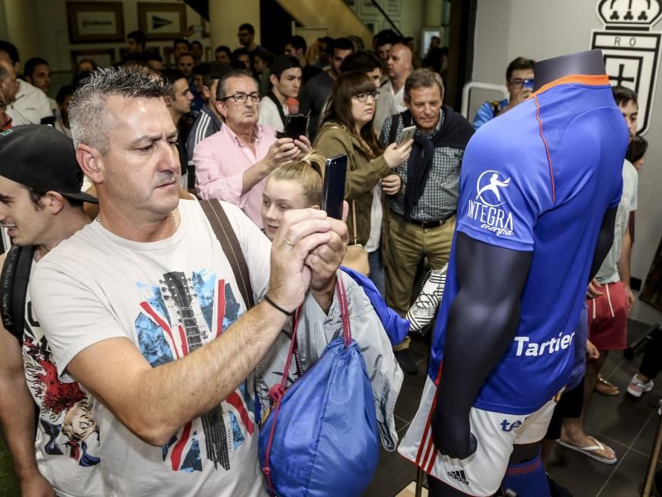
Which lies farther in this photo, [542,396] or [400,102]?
[400,102]

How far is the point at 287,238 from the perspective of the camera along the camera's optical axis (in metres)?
1.03

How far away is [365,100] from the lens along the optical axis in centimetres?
324

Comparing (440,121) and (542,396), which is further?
(440,121)

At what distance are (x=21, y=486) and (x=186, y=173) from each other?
2183 millimetres

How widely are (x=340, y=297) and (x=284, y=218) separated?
0.27 meters

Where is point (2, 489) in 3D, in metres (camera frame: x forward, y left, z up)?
(2.64, 1.56, -1.14)

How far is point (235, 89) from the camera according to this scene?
3.05 meters

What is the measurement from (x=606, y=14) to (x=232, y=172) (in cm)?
288

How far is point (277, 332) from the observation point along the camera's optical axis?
3.43 feet

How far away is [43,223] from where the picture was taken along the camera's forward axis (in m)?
1.53

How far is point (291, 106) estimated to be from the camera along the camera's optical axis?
4.81m

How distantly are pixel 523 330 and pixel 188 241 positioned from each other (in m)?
0.90

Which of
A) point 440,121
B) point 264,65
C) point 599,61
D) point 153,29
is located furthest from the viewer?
point 153,29

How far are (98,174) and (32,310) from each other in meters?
0.46

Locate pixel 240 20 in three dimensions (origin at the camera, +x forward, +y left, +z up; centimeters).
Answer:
(919, 149, 373)

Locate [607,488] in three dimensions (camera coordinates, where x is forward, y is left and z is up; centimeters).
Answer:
(266, -129, -112)

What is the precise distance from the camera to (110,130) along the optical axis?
3.89ft

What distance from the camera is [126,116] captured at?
1.19 metres

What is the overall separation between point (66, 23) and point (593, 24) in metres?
8.85

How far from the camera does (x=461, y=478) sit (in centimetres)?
163

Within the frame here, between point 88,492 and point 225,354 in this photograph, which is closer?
point 225,354

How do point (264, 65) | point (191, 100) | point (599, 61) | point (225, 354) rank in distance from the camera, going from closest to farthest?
point (225, 354) → point (599, 61) → point (191, 100) → point (264, 65)
